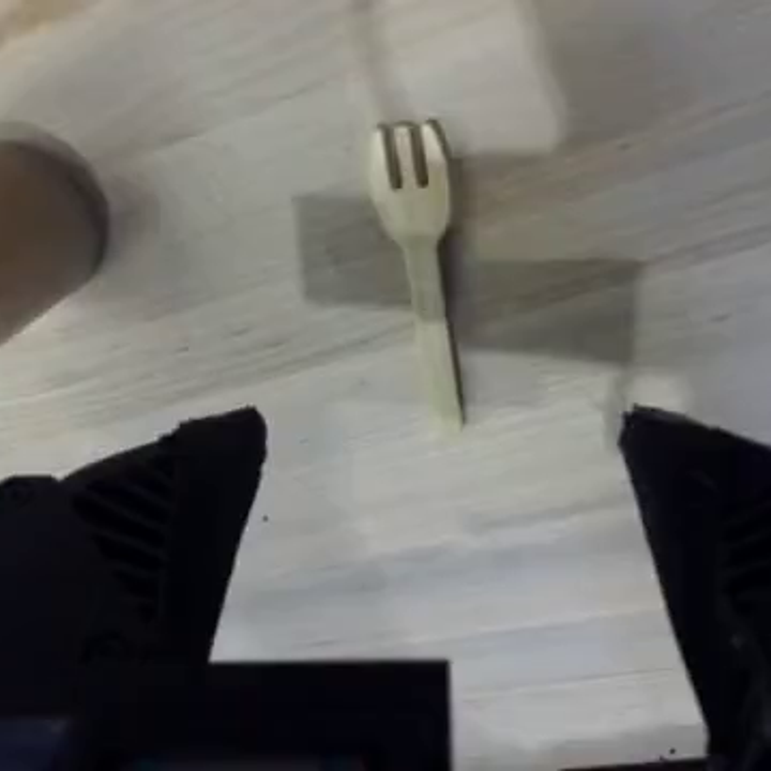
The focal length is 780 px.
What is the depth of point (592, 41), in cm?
22.2
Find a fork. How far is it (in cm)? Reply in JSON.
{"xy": [412, 185], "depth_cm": 24.7}
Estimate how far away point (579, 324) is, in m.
0.266
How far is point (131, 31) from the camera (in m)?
0.241
